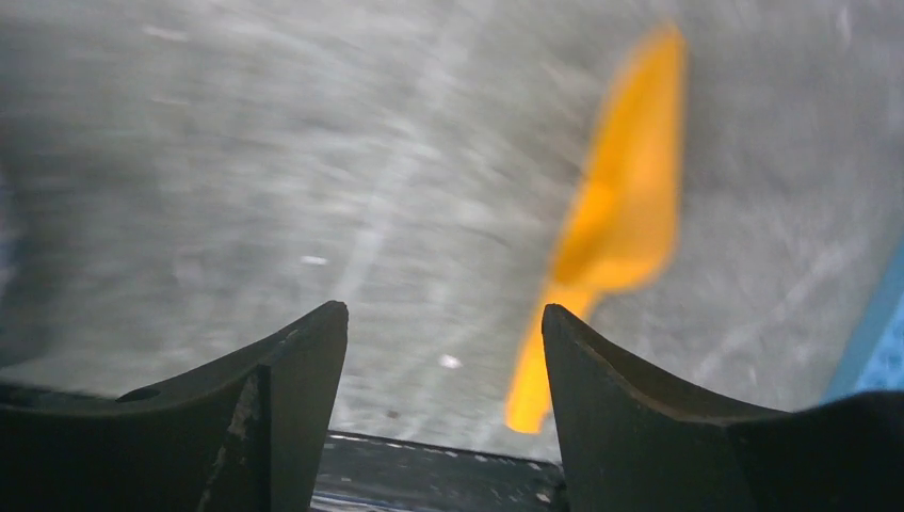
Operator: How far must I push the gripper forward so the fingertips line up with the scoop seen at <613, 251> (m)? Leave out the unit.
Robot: 0.046
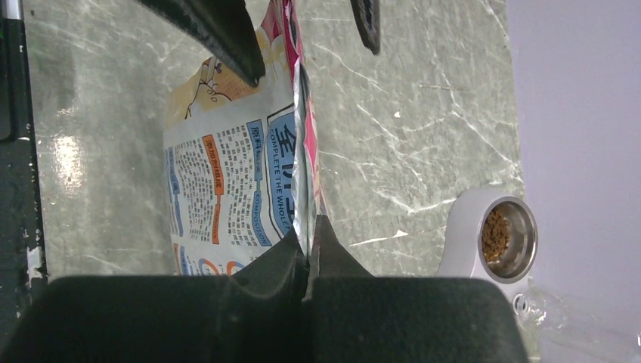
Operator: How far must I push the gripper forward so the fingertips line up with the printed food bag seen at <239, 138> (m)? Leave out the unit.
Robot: 0.051
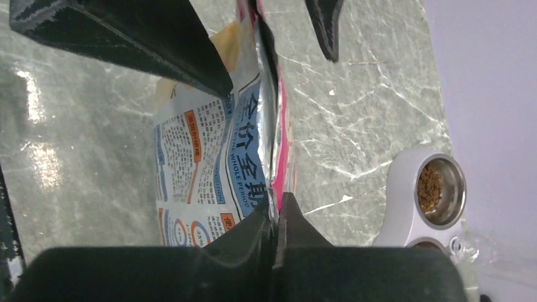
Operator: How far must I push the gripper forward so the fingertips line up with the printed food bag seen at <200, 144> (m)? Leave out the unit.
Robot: 0.053
